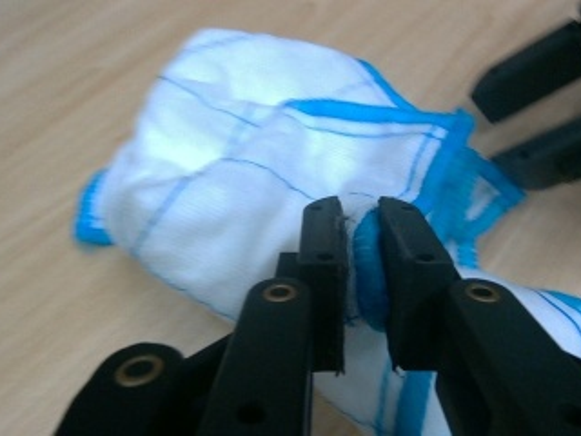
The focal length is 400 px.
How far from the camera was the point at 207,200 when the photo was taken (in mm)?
133

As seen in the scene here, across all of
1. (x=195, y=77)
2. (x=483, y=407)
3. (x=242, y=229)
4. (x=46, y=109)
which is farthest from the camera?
(x=46, y=109)

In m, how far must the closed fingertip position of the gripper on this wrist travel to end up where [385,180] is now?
0.03

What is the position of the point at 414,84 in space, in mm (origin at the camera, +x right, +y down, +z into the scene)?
(63, -68, 195)

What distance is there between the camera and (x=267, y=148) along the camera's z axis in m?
0.14

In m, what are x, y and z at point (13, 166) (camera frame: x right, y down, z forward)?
(-0.136, -0.026, 0.205)

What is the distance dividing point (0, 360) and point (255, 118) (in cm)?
13.1

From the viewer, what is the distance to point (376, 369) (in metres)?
0.10

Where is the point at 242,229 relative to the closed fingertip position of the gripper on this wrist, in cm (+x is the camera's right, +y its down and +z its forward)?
(-3.3, -0.4, 0.9)

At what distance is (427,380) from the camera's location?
9.1 centimetres

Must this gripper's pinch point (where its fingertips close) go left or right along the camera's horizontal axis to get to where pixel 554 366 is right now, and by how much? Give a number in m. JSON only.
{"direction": "right", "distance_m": 0.016}

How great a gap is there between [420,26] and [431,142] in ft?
0.39

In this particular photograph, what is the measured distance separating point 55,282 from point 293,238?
0.11 m

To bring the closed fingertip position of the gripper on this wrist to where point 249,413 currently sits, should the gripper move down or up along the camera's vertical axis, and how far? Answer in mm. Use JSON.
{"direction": "down", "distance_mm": 16}

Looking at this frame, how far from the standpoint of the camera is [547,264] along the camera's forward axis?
138 mm

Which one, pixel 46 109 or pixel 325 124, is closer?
pixel 325 124

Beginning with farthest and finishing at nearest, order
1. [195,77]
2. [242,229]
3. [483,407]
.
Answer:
[195,77] → [242,229] → [483,407]

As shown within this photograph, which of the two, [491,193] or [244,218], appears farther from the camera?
[491,193]

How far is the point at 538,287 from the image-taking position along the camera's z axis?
0.442 feet

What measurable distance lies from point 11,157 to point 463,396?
0.23 m

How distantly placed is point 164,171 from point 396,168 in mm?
82

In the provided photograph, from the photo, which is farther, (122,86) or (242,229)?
(122,86)

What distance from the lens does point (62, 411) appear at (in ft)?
0.46

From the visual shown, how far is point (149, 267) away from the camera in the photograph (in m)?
0.14

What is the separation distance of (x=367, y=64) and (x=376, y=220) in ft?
0.39

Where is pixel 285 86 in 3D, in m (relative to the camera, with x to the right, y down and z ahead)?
(-0.002, -0.057, 0.172)

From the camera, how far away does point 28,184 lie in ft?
0.65
